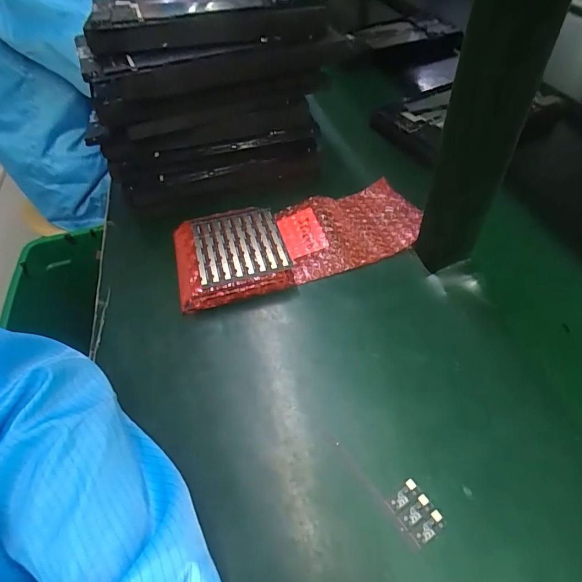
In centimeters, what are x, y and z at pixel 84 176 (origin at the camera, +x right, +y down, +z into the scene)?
(-43.7, -24.2, 82.1)

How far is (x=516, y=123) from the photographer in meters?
0.28

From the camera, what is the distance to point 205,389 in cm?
33.8

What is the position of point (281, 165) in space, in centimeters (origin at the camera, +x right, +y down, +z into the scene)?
(-1.1, -15.5, 47.8)

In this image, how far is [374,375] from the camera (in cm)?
33.2

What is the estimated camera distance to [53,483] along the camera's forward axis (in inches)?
9.11

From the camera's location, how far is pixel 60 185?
814 mm

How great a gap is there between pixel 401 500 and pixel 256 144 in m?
0.38

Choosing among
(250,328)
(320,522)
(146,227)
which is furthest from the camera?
(146,227)

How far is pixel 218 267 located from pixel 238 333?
7.4 centimetres

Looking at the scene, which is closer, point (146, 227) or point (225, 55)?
point (225, 55)

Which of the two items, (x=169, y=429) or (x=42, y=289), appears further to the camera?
(x=42, y=289)

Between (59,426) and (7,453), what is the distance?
0.096ft

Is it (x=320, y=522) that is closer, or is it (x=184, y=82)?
(x=320, y=522)

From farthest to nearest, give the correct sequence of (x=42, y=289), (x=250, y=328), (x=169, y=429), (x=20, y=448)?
(x=42, y=289) → (x=250, y=328) → (x=169, y=429) → (x=20, y=448)

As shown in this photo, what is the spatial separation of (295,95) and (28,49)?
1.739ft

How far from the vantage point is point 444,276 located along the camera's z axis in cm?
39.2

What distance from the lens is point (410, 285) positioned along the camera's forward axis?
385 mm

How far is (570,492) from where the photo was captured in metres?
0.28

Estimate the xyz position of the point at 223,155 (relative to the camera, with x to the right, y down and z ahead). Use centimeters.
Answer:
(-7.9, -15.9, 45.3)

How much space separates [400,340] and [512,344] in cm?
10.7

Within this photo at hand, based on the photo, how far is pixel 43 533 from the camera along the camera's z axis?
223 mm

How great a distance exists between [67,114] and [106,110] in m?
0.47
